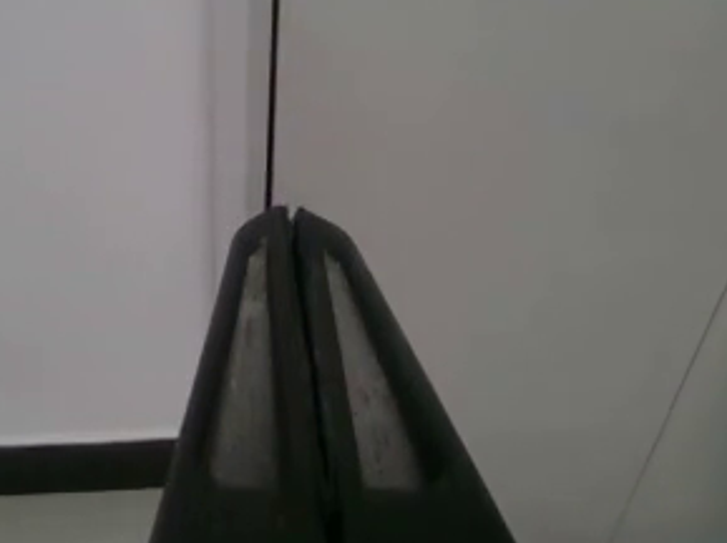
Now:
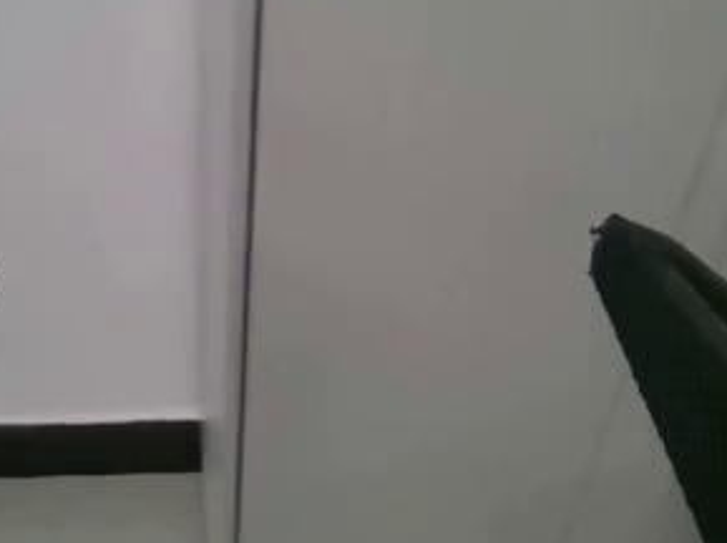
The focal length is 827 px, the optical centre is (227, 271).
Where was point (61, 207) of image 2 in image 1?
[68, 235]
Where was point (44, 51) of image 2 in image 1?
[44, 80]
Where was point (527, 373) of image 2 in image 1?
[555, 434]
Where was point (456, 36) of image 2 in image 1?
[491, 120]
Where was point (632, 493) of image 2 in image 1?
[659, 535]
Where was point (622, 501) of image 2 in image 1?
[649, 542]
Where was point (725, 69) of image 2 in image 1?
out of view
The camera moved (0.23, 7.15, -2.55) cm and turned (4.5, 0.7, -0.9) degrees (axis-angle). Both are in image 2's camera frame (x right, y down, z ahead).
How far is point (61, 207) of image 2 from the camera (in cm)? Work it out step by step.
In image 1: (68, 235)
Lens distortion: small
With the camera's turn undone = (68, 235) rotated by (-4.5, -0.7, 0.9) degrees = (58, 297)
Parallax in y = 297 - 207 = 90 px
Pixels from centre = 297 - 271 = 26 px
Depth = (focal length * move down - pixels from centre * move ahead) / parallax = (827 * 7.15 - 26 * (-2.55)) / 90 = (5913.05 - (-66.3)) / 90 = 5979.35 / 90 = 66.4 cm
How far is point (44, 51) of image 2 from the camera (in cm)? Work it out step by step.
In image 1: (44, 80)
Lens distortion: small
With the camera's turn undone = (44, 80) rotated by (-4.5, -0.7, 0.9) degrees = (39, 144)
Parallax in y = 144 - 51 = 93 px
Pixels from centre = 144 - 271 = -127 px
Depth = (focal length * move down - pixels from centre * move ahead) / parallax = (827 * 7.15 - (-127) * (-2.55)) / 93 = (5913.05 - 323.85) / 93 = 5589.2 / 93 = 60.1 cm
